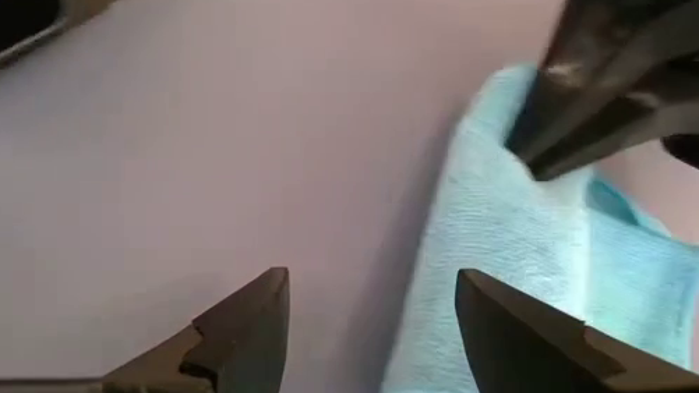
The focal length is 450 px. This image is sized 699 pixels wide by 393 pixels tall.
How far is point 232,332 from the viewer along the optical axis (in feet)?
0.228

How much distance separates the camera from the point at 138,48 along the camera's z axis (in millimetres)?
166

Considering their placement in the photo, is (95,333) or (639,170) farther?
(639,170)

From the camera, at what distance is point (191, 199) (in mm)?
153

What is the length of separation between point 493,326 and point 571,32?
0.507 ft

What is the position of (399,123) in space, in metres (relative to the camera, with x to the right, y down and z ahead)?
(0.024, -0.036, 0.225)

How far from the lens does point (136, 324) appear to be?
12.9 centimetres

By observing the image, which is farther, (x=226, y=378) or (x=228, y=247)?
(x=228, y=247)

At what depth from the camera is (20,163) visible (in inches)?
5.10

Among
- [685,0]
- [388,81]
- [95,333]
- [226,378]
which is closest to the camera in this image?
[226,378]

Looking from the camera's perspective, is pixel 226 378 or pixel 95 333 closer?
pixel 226 378

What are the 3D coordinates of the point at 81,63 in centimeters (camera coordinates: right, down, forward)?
(-9.3, -4.6, 15.2)

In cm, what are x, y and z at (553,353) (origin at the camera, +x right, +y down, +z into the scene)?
(3.0, 2.4, 6.8)

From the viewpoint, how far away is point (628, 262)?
225 mm

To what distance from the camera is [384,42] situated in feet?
0.799

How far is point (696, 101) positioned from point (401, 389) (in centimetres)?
15.5

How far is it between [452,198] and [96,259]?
13.0 cm

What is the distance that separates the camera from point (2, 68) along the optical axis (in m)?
0.137

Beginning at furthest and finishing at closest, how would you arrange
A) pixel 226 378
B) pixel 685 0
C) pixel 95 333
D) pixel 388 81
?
pixel 388 81
pixel 685 0
pixel 95 333
pixel 226 378

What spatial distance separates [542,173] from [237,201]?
0.126 meters

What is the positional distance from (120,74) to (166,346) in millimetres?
126

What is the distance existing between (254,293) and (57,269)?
7.5 centimetres

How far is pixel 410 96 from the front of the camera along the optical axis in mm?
237
